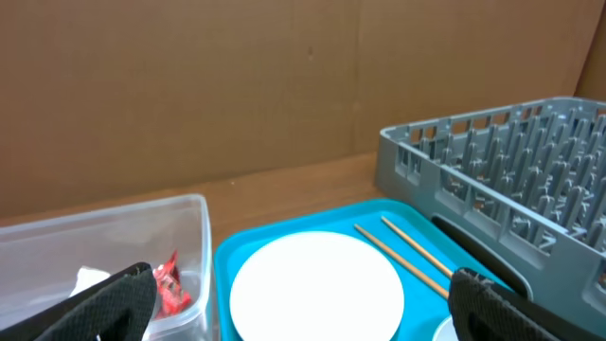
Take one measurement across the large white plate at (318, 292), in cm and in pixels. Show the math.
Physical size ≈ 18.5 cm
Edges: (232, 286), (401, 286)
Size in the image = 401 − 232 = 169 px
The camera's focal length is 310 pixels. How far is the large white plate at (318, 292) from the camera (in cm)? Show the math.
Distance = focal length × physical size ÷ size in the image = 310 × 18.5 ÷ 169 = 33.9 cm
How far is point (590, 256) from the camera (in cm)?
26.2
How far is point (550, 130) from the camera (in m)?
0.635
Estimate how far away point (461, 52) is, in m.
0.673
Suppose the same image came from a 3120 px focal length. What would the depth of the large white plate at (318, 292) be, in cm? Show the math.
Distance = focal length × physical size ÷ size in the image = 3120 × 18.5 ÷ 169 = 341.5 cm
